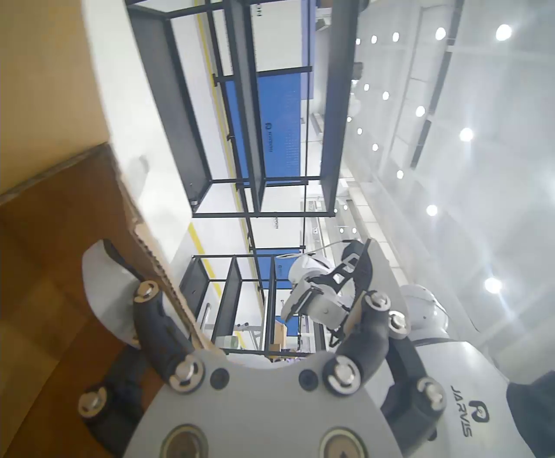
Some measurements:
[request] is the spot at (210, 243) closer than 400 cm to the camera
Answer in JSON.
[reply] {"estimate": true}
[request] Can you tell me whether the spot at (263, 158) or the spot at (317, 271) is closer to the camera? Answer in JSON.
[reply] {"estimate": "spot at (317, 271)"}
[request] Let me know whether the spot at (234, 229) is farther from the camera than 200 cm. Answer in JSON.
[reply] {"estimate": true}
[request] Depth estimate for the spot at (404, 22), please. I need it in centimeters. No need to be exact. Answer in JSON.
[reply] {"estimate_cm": 341}
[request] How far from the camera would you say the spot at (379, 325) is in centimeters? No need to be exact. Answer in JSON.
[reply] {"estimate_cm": 7}
